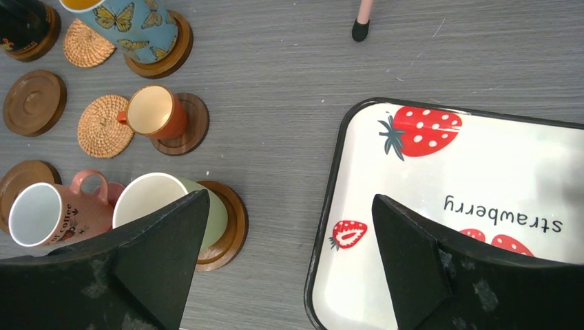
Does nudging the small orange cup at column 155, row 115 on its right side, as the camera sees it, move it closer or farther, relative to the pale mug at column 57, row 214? closer
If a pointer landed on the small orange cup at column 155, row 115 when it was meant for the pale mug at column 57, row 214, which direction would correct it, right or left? left
